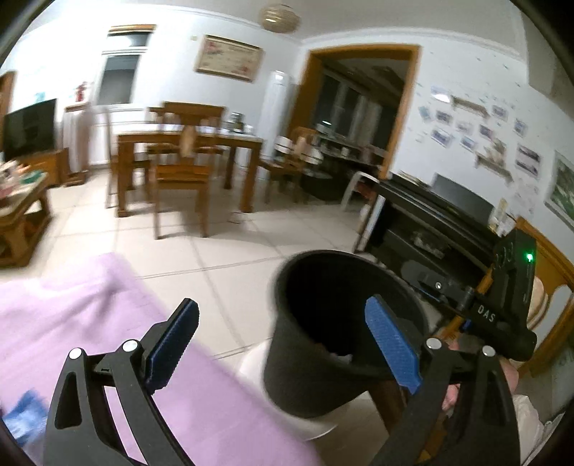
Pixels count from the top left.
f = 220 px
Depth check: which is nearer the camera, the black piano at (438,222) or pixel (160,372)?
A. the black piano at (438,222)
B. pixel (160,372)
B.
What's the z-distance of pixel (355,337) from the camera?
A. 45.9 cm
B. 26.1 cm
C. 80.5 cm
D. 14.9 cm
A.
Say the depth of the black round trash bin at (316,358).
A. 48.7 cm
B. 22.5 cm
B.
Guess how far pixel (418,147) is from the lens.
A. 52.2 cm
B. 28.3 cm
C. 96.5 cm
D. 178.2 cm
D.
